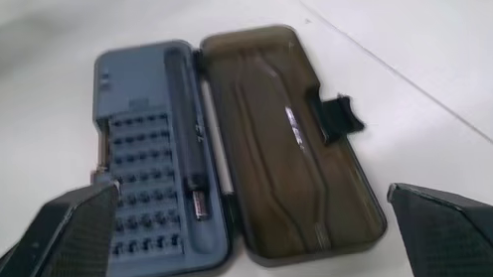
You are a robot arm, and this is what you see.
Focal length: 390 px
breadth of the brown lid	100 mm
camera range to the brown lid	276 mm
